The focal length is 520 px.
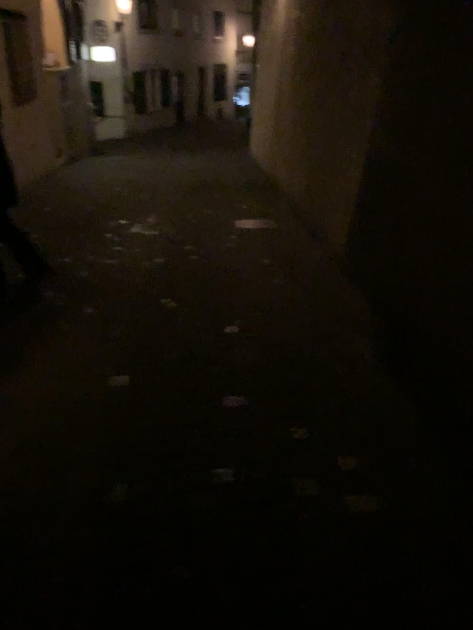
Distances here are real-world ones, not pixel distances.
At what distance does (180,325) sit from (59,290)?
1.18 metres

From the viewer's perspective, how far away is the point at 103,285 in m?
4.20

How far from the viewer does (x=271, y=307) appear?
3.71 m

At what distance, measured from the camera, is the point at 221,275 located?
444cm

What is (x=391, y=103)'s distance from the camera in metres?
3.02

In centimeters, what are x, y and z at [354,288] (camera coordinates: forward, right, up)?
(388, 88, 15)

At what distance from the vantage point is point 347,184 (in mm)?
4113

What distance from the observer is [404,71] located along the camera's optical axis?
110 inches

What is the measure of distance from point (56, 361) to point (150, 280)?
1527 mm

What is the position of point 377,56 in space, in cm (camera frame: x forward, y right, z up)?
(350, 94, 168)

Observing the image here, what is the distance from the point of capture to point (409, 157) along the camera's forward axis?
2510mm

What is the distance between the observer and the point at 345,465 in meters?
2.05

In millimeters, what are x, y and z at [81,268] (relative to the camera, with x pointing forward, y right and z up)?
(4617, -1359, 352)

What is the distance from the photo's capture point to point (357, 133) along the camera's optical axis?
3.98m
